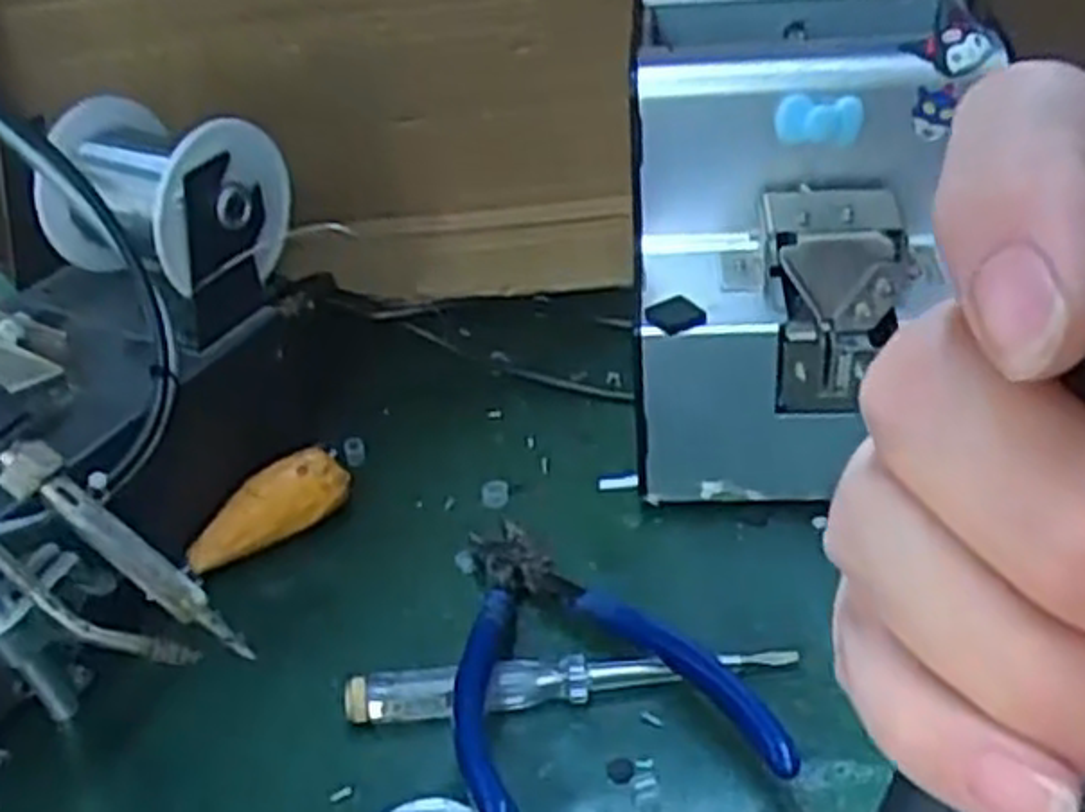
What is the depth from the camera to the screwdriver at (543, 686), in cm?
36.2
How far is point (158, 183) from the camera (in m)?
0.401
